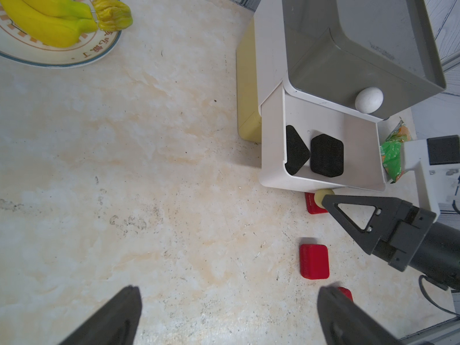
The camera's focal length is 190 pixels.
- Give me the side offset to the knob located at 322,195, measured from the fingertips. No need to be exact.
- Right: 14 cm.
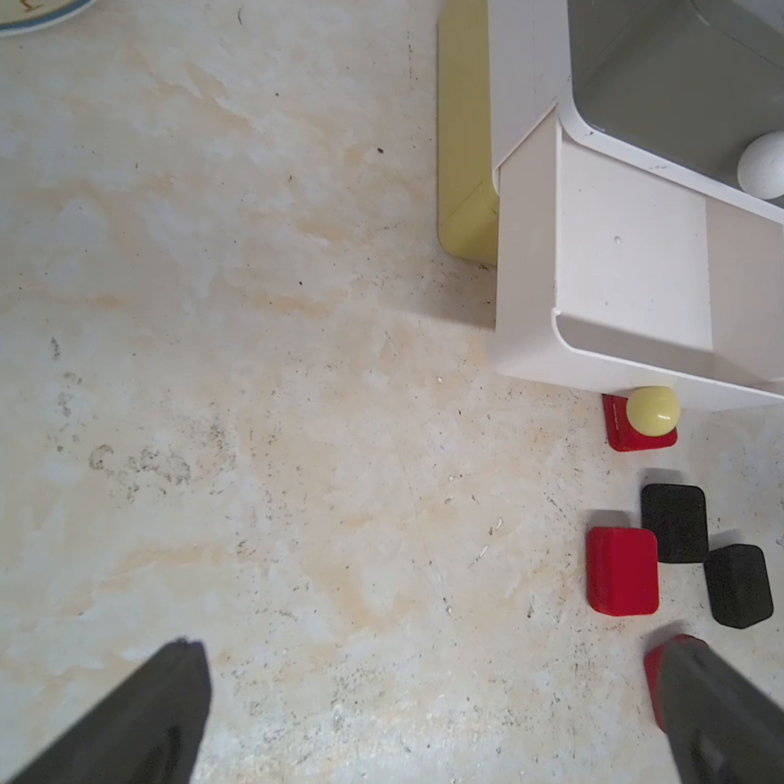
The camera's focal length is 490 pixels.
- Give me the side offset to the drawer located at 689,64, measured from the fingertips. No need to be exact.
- Right: 11 cm.
